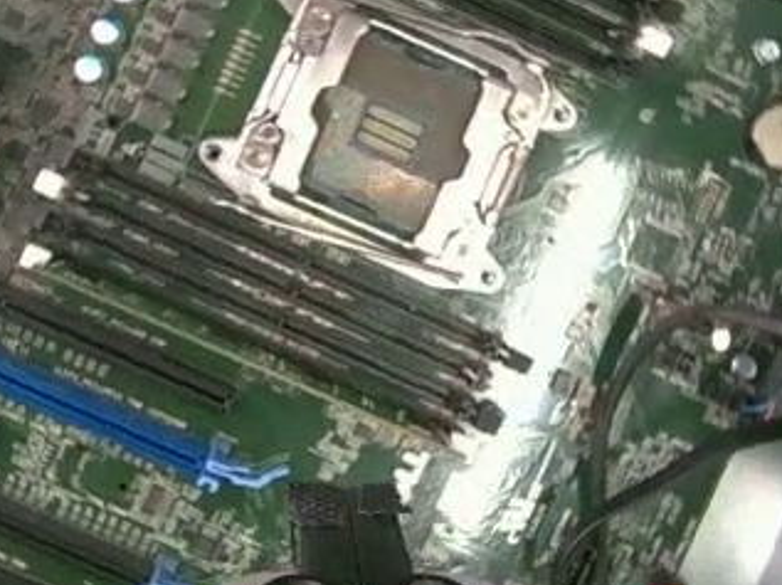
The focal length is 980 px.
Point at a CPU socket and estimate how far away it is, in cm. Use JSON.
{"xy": [395, 122], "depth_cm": 30.5}
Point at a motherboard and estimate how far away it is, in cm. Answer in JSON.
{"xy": [319, 141], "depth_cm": 30.3}
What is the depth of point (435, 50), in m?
0.300
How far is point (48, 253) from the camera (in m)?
0.284
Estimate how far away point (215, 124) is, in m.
0.304
